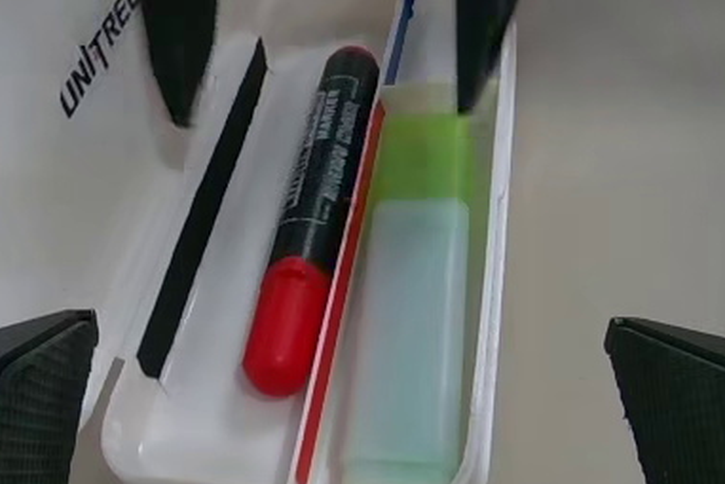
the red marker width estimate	18mm
